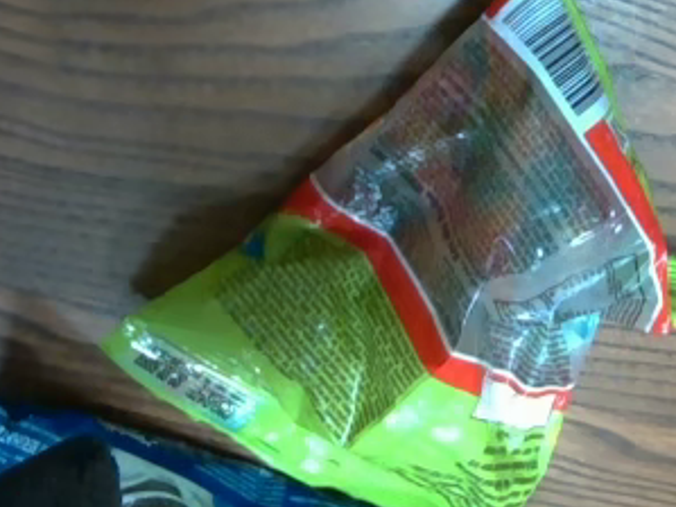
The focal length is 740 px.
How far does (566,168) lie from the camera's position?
0.578ft

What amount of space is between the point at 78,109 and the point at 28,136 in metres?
0.02

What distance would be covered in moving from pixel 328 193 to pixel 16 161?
0.09 metres

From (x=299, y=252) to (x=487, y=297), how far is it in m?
0.05

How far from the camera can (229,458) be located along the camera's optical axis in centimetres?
26.1

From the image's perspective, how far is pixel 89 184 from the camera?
0.752 feet

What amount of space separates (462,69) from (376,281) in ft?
0.21

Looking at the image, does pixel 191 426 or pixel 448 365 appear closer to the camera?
pixel 448 365

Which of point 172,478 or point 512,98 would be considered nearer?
point 512,98

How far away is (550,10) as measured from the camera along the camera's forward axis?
0.18 m

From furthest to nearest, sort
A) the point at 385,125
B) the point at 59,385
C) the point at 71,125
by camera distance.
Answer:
the point at 59,385, the point at 71,125, the point at 385,125

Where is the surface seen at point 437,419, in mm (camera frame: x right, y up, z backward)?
(28, -45, -202)

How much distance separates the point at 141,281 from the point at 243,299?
0.05 m

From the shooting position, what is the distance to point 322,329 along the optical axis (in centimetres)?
20.7

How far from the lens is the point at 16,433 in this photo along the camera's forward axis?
22.7 cm

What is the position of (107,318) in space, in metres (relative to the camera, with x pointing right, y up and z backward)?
(-0.068, -0.019, -0.245)

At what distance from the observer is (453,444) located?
0.682 feet

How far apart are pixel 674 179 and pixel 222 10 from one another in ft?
0.48

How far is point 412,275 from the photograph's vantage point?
0.661 feet

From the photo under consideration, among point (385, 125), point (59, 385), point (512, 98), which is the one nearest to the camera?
point (512, 98)

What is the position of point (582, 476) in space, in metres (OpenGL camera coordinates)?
(0.090, -0.083, -0.264)

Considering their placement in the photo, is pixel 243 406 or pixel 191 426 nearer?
pixel 243 406

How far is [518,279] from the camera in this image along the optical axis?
0.19m
